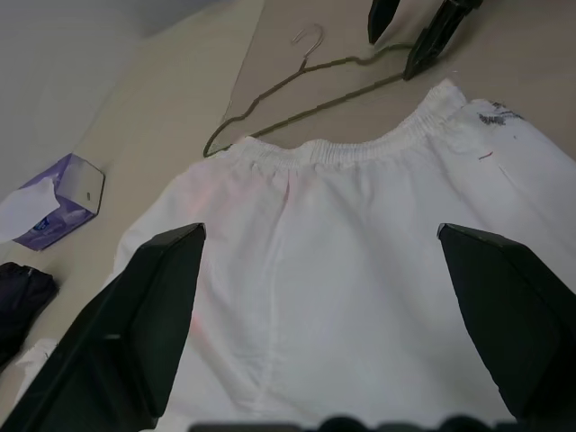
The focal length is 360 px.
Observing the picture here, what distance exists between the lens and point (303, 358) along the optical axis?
0.230m

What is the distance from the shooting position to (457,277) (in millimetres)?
95

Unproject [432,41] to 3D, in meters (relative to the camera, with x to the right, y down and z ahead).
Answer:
(0.130, -0.157, 0.315)

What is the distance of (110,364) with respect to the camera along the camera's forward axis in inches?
2.42

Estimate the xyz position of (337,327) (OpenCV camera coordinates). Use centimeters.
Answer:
(3.2, 7.1, 22.9)

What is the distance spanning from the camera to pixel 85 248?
464mm

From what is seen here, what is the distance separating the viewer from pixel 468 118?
0.248 meters

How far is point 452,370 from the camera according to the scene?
0.189 meters

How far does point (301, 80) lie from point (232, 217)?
213 millimetres

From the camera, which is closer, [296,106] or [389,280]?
[389,280]

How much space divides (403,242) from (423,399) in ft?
0.323

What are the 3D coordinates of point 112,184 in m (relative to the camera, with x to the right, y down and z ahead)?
(-0.258, -0.049, 0.524)

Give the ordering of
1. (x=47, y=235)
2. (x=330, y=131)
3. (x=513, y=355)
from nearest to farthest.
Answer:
(x=513, y=355), (x=330, y=131), (x=47, y=235)

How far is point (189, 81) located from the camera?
0.597m

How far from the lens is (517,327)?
71mm

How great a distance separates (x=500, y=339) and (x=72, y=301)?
1.487 ft

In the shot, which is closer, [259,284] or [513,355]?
[513,355]

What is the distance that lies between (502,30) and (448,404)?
31.9cm

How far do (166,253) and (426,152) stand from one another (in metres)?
0.243

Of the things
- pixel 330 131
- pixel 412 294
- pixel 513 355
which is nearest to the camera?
pixel 513 355

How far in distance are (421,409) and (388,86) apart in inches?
11.22

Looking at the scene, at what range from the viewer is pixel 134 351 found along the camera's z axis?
6.3 cm

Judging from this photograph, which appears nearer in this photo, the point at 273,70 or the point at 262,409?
the point at 262,409
